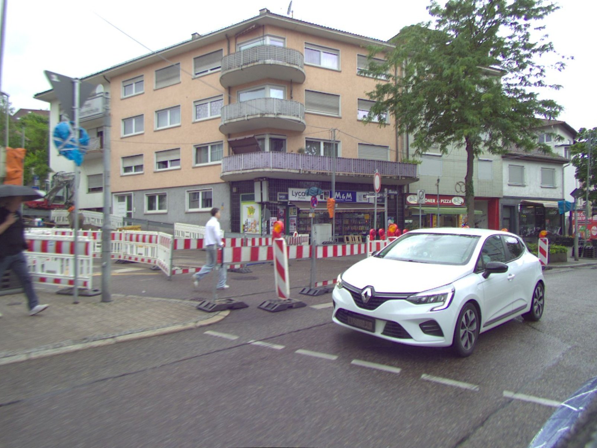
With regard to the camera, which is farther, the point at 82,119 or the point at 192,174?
the point at 192,174

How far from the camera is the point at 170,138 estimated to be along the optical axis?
79.2 feet

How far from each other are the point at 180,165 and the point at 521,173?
85.2ft

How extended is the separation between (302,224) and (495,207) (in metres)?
15.9

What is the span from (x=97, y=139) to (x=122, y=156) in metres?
2.38

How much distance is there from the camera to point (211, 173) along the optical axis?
22.5 metres

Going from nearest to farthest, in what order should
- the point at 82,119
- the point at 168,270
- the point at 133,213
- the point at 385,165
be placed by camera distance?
the point at 82,119 < the point at 168,270 < the point at 385,165 < the point at 133,213

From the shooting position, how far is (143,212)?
25425 millimetres

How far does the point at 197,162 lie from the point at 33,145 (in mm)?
23465

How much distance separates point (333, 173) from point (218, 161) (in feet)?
23.2

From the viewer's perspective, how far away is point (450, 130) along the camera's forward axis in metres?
16.4

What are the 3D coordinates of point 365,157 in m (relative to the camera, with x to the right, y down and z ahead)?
(3.85, -3.74, 21.87)

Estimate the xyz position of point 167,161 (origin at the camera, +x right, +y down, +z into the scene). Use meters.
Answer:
(-8.94, -4.08, 24.68)

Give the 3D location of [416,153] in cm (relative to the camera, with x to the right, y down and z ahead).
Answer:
(655, -382, 2120)

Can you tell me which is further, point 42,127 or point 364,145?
point 42,127

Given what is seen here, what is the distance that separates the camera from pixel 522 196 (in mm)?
29935

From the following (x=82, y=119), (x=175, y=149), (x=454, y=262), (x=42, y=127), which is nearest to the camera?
(x=454, y=262)

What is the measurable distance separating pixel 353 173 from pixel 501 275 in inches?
658

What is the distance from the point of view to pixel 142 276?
9.22m

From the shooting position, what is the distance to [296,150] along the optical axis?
21.4m

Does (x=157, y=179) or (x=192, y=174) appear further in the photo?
(x=157, y=179)

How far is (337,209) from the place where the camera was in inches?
825

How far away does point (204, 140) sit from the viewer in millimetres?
22784
